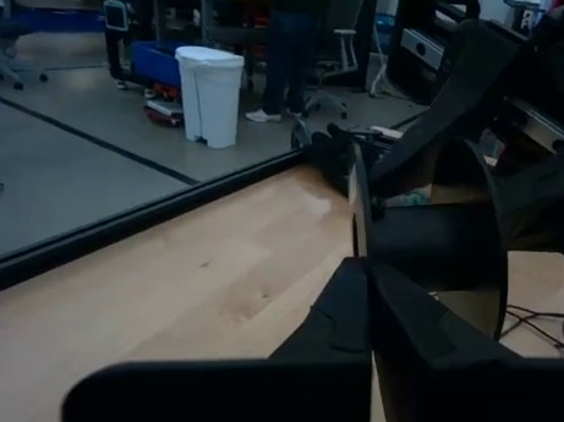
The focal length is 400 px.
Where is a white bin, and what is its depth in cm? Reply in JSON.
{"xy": [212, 67], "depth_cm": 241.5}
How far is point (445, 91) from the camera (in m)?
0.15
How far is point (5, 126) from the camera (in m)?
2.57
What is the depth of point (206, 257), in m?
0.38
